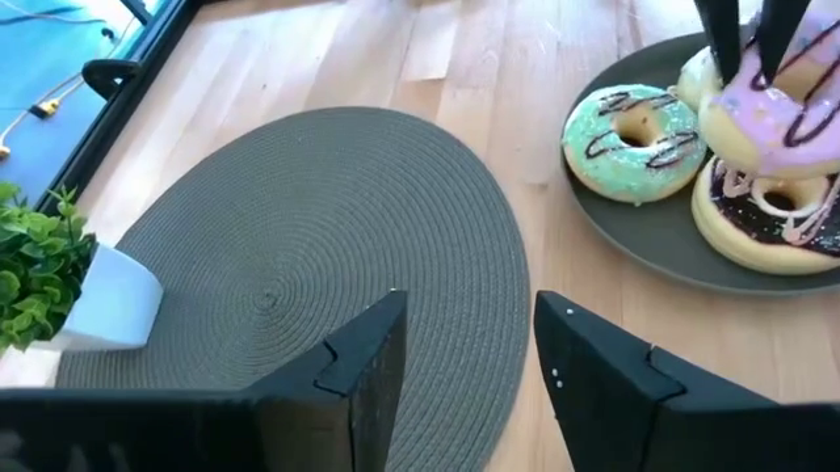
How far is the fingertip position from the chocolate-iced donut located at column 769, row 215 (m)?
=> 0.206
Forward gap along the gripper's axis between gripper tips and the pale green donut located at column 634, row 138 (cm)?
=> 18.2
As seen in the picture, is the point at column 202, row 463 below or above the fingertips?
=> below
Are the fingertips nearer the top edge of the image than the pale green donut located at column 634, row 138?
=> no
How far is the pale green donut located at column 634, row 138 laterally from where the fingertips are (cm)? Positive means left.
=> -12.5
